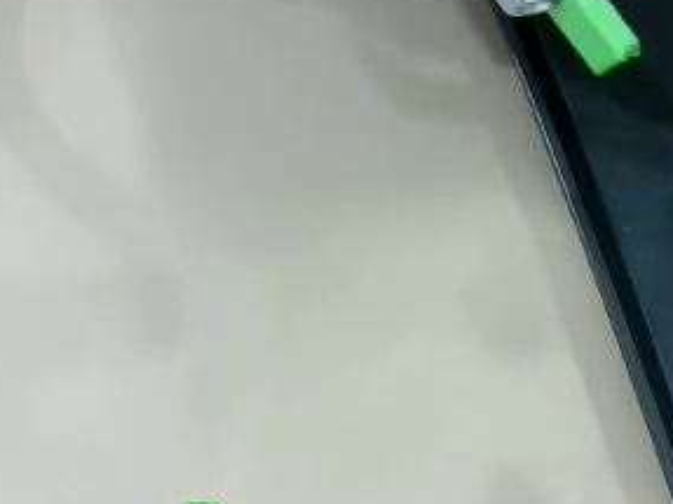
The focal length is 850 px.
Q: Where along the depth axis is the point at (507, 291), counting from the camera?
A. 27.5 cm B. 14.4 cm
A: A
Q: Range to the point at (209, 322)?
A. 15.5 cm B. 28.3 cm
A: B
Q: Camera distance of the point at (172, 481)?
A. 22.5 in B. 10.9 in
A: B
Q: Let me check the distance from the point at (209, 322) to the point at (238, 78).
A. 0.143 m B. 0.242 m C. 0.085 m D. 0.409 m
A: C
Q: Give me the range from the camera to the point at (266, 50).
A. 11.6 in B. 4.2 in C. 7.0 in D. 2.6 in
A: A
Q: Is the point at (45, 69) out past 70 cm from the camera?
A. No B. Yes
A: A
